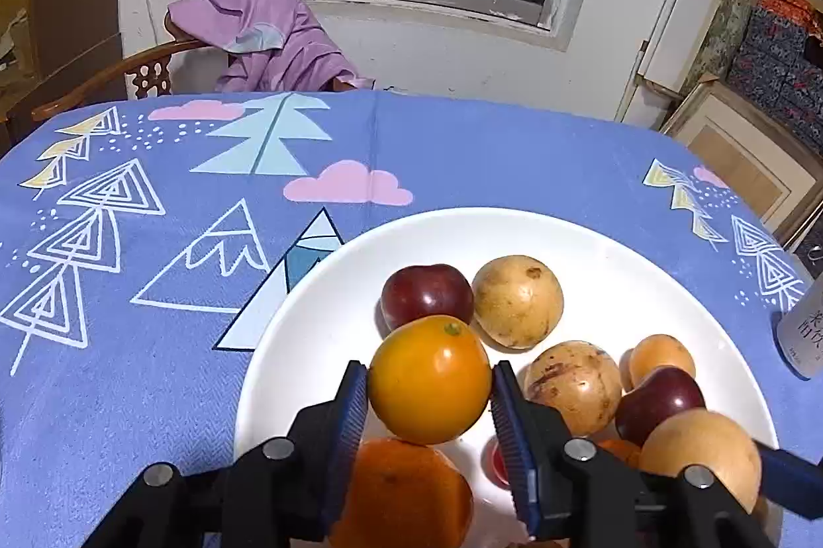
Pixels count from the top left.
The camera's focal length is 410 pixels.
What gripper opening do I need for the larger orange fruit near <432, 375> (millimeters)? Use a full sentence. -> Measured across, the larger orange fruit near <432, 375> comes to 35 mm.
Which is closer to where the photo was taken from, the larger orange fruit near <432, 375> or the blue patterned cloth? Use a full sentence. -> Checking the larger orange fruit near <432, 375> against the blue patterned cloth, the one with less depth is the larger orange fruit.
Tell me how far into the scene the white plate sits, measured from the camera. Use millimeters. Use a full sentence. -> From where the picture was taken, the white plate is about 138 mm away.
